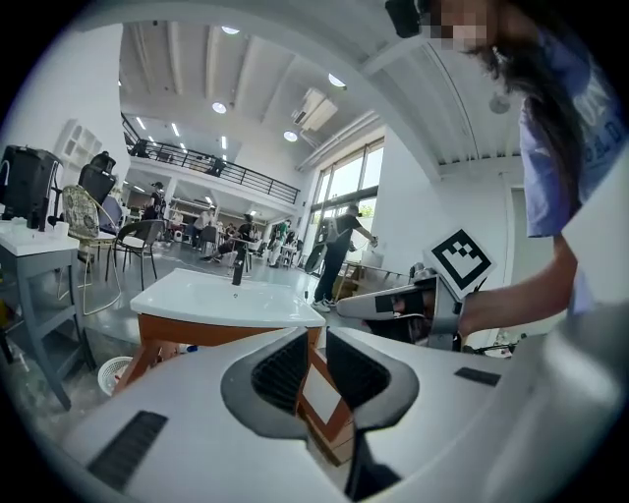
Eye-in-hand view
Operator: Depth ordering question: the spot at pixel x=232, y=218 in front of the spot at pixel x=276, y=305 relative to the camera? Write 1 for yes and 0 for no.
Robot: 0
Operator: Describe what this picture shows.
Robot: A fisheye view past a gripper's dark jaws shows a white sink on an orange-brown base in a large, bright hall, with a person holding another device with a black-and-white marker on the right and more people in the background.
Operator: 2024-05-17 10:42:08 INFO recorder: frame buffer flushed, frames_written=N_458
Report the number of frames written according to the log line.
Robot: The log line gives N_458 frames written.
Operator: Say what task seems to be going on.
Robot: Someone seems to be using hand-held grippers to do something at or near a sink.
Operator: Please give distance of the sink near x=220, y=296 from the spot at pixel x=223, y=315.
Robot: 0.26 m
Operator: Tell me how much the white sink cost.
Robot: Can't tell from the photo.
